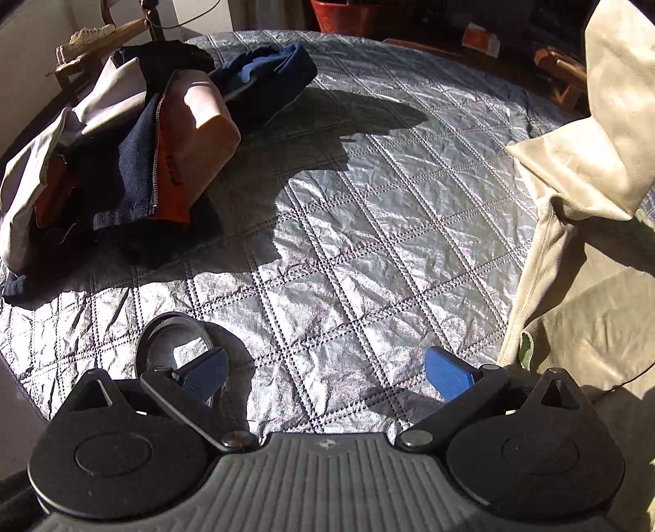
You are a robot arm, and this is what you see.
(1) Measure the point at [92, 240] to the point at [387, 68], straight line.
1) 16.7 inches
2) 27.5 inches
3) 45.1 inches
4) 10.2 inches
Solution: 1
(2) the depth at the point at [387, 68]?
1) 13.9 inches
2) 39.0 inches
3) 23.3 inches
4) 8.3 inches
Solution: 1
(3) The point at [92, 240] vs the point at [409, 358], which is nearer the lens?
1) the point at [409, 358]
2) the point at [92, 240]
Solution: 1
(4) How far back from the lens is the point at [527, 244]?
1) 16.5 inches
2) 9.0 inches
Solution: 2
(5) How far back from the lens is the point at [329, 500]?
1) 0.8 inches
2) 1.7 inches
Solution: 2
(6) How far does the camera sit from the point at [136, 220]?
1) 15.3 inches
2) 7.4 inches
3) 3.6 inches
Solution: 2
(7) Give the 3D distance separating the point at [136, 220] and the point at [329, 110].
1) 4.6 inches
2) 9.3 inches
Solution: 2
